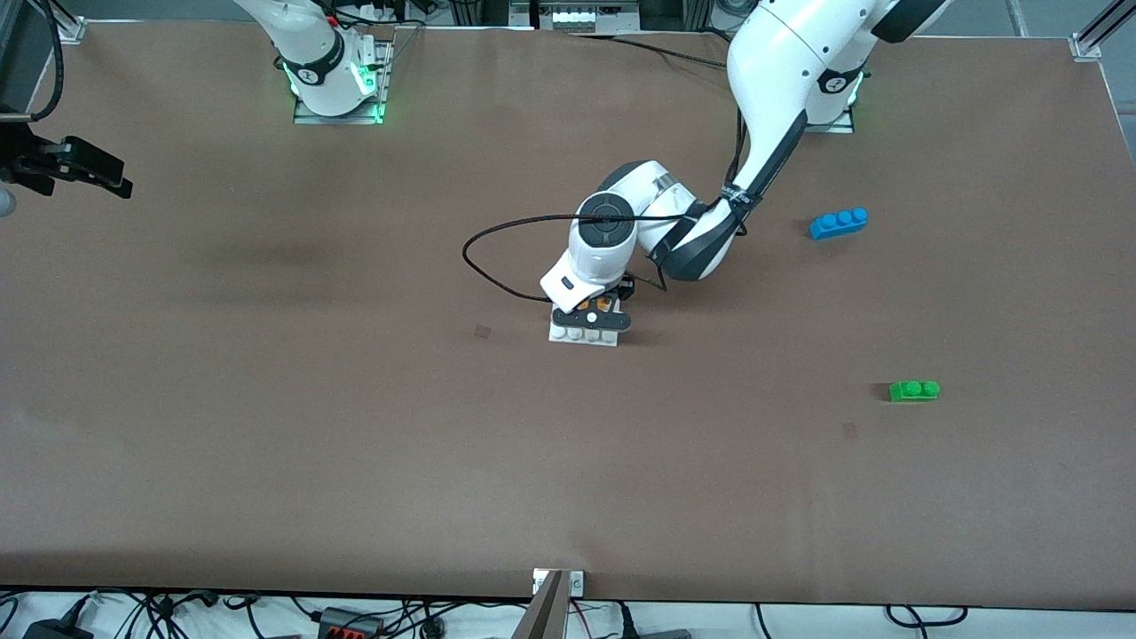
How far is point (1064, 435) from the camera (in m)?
1.04
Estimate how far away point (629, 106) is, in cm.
126.3
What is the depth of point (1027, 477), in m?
1.02
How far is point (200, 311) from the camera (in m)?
1.12
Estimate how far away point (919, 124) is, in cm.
126.5
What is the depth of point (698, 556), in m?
0.98
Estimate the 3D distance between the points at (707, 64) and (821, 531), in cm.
100.1
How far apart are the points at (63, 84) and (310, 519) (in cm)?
116.0
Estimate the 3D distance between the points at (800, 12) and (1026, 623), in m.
1.03
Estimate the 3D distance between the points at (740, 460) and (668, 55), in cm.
90.2
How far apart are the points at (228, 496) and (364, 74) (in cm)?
90.6
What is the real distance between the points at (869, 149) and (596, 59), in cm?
62.7
